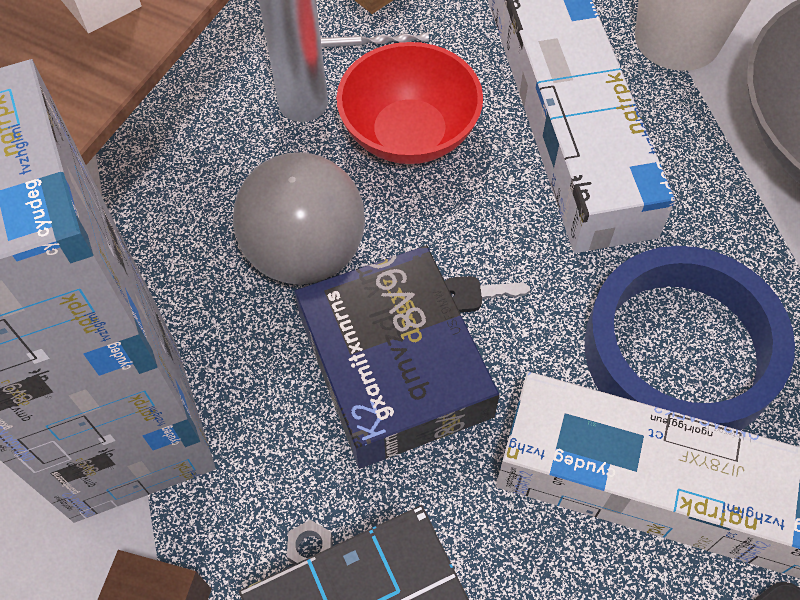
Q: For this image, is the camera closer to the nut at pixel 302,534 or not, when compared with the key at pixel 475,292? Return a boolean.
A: true
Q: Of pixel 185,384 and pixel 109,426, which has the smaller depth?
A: pixel 109,426
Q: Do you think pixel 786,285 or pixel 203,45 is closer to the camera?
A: pixel 786,285
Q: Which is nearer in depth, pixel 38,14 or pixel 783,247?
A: pixel 38,14
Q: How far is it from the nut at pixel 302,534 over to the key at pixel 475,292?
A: approx. 15.2 cm
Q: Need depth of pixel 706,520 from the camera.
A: approx. 38.9 cm
